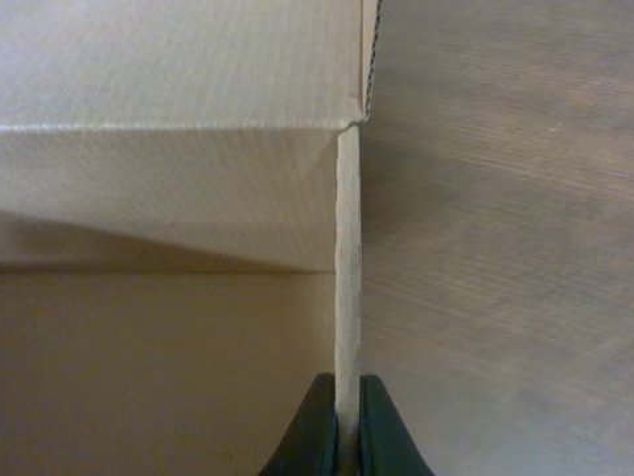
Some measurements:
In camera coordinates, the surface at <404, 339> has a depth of 8 in.
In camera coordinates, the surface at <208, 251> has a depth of 7 in.
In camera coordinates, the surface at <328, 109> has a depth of 4 in.
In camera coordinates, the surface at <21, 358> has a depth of 7 in.
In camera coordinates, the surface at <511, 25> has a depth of 9 in.
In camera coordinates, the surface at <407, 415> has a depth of 7 in.
